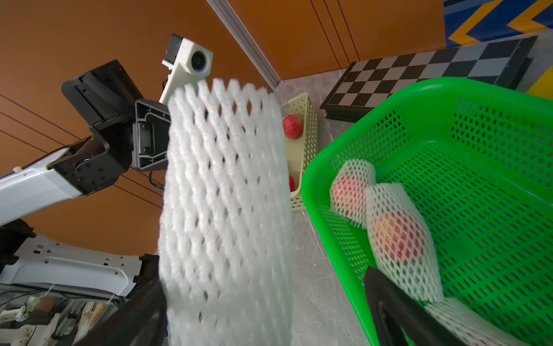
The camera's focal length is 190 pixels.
### How far does the green basket at (458, 138) sit to either side of the jaws?
0.28 m to the right

### How far forward of the tool tip is the green basket at (458, 138), along the tool axis?
0.22 m

